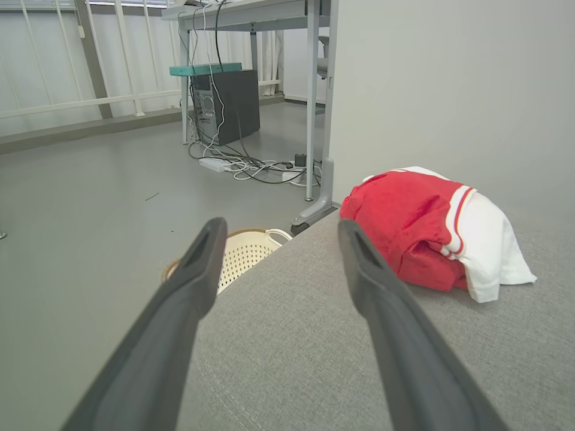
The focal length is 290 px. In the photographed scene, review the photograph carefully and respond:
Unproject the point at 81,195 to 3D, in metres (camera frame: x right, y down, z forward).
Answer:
(-1.078, -0.104, 1.520)

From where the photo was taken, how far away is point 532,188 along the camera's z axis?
667 millimetres

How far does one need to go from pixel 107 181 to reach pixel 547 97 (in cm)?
192.3

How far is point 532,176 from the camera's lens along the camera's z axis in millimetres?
658

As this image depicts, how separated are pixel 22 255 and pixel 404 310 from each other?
146.8 cm

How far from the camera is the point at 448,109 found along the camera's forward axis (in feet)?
2.395

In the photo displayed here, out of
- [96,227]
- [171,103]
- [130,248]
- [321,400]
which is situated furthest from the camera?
[171,103]

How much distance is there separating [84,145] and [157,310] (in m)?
2.867

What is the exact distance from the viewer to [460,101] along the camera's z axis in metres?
0.705

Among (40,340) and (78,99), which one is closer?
(40,340)

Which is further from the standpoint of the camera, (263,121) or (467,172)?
(263,121)

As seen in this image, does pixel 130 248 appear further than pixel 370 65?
Yes

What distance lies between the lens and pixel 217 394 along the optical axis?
0.219 m

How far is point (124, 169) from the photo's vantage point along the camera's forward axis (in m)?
1.814

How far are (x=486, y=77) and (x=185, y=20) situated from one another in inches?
61.35

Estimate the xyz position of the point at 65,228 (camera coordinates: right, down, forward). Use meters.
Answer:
(-0.950, 0.058, 1.245)

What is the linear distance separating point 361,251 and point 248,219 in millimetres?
1143

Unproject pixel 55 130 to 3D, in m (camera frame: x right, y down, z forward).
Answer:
(-1.870, -0.683, 2.311)

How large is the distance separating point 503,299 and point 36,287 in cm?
123.4

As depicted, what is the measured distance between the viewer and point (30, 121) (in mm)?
2182

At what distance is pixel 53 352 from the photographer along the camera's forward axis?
0.741 m

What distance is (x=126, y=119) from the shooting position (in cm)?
262.0

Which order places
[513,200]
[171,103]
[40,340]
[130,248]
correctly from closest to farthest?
[513,200]
[40,340]
[130,248]
[171,103]
